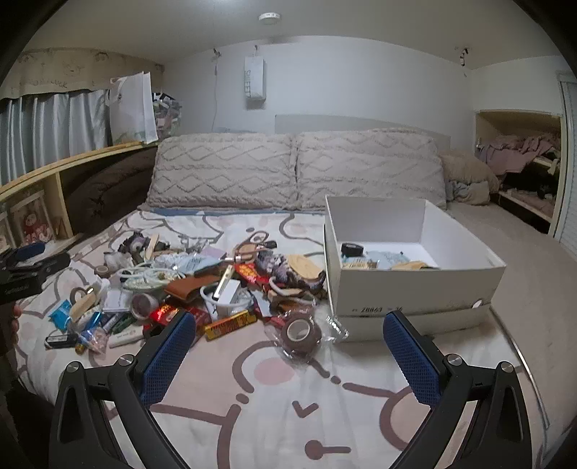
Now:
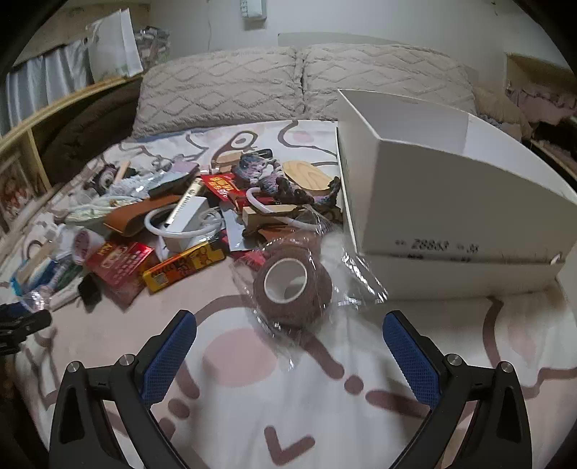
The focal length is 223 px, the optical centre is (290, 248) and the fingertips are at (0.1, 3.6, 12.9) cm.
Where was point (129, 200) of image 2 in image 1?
[172, 273]
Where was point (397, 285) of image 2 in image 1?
[356, 331]
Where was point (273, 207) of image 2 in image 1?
[286, 291]
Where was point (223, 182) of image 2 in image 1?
[249, 270]
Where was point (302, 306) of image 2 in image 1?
[308, 342]
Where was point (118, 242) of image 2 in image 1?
[175, 305]
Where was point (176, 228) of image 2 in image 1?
[225, 301]
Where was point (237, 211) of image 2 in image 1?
[263, 292]
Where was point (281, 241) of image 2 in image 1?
[293, 311]
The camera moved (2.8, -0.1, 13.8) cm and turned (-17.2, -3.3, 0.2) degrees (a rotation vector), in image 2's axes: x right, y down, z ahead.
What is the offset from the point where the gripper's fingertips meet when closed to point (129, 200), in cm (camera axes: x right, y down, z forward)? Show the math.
In image 1: (172, 273)
Lens distortion: too large to triangulate
Depth ≈ 24.0 cm
Right of the camera ≈ -21.9 cm
Down from the camera ≈ -6.5 cm
Offset = (right, down, depth) − fingertips = (-21.9, -6.5, 24.0) − (0.1, 3.6, 12.9) = (-22.0, -10.1, 11.1) cm
Between the fingers? no
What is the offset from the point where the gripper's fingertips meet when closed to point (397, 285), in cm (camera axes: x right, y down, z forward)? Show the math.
In image 1: (356, 331)
Lens distortion: small
With the camera's turn undone = (356, 331) rotated by (17.2, 3.3, -0.2) degrees = (366, 261)
Shift in x = 366 − 397 = -31 px
Pixels from centre = 366 − 290 = 76 px
Depth = (focal length × move right − pixels from centre × move ahead) ÷ shift = (223 × 2.8 − 76 × 13.8) ÷ (-31) = (624.4 − 1048.8) ÷ (-31) = -424.4 ÷ (-31) = 13.7 cm
Right of the camera ≈ 7.2 cm
Down from the camera ≈ 2.5 cm
Offset = (right, down, depth) − fingertips = (7.2, 2.5, 13.7) − (0.1, 3.6, 12.9) = (7.1, -1.1, 0.8) cm
Between the fingers? no
